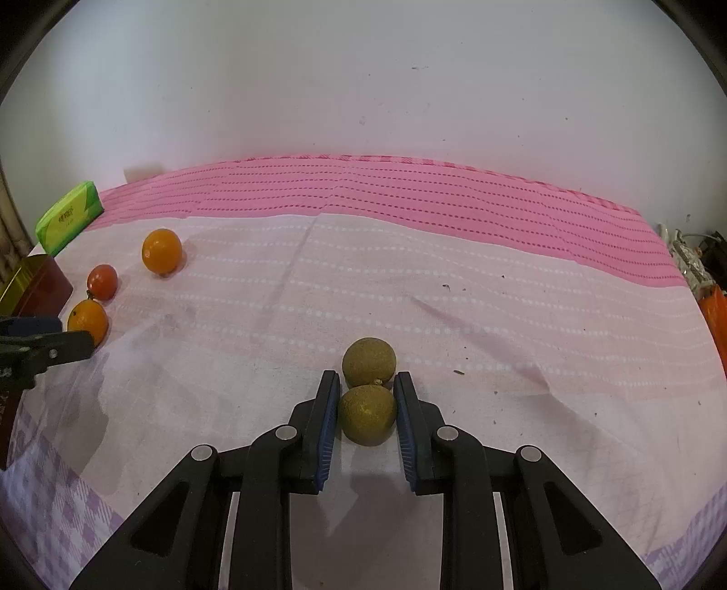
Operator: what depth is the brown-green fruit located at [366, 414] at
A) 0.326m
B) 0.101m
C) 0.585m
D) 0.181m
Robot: B) 0.101m
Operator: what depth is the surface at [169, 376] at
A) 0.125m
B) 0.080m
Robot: A) 0.125m
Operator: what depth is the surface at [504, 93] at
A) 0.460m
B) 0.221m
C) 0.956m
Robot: B) 0.221m
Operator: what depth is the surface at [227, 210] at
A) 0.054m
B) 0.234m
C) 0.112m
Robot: B) 0.234m
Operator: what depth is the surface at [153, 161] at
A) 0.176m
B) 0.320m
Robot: B) 0.320m
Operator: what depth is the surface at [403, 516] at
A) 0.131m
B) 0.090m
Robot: B) 0.090m
